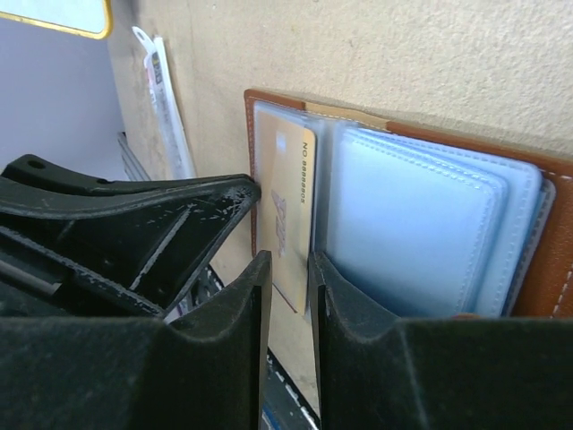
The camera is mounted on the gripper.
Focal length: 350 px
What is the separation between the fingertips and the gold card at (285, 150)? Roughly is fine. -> I'd put it at 4 cm.
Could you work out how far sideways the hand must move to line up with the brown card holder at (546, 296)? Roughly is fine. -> 6 cm right to line up with the brown card holder.
